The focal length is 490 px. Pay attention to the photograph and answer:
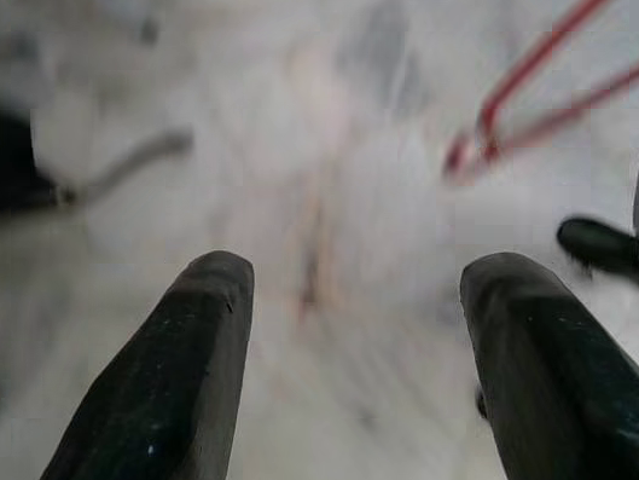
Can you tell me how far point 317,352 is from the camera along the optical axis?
0.82m

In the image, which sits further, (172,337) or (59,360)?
(59,360)

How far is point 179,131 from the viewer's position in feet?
3.17

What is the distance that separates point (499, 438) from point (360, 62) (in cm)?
91.3

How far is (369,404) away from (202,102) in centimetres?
64.4

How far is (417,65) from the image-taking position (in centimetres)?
89.2

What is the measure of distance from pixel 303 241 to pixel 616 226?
1.631 ft

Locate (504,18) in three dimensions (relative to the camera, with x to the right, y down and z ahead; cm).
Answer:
(33.2, -39.7, 87.7)

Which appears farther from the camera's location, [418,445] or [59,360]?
[59,360]

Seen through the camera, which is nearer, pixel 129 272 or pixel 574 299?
pixel 574 299

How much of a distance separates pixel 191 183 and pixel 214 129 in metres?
0.11

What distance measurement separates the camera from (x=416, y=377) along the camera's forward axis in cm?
77.3

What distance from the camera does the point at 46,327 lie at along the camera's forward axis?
0.94 metres

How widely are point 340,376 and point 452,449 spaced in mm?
202

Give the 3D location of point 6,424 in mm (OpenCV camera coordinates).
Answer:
(-585, 346, 919)

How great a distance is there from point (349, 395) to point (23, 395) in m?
0.62

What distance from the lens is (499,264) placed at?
0.09 metres

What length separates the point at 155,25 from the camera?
102.7 cm

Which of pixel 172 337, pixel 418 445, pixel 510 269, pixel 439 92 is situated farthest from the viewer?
pixel 439 92

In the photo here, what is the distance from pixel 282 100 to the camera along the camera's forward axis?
36.84 inches

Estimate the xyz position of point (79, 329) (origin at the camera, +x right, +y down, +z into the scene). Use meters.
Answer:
(-0.449, 0.167, 0.921)

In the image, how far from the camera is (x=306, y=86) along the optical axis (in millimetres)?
931

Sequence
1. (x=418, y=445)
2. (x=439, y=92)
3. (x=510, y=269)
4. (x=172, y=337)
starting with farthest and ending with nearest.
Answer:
(x=439, y=92)
(x=418, y=445)
(x=510, y=269)
(x=172, y=337)
